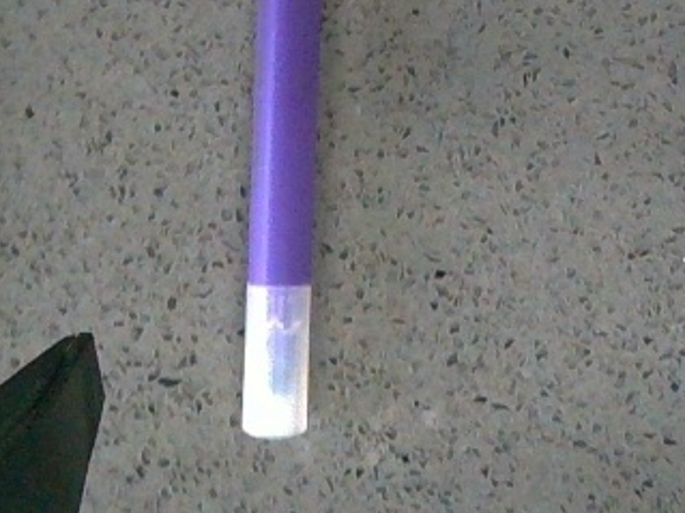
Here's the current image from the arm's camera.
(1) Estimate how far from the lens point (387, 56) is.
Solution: 0.212 metres
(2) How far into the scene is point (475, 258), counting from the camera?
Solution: 0.212 metres
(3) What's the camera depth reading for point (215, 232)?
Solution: 0.210 metres
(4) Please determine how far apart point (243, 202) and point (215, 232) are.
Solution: 0.010 metres
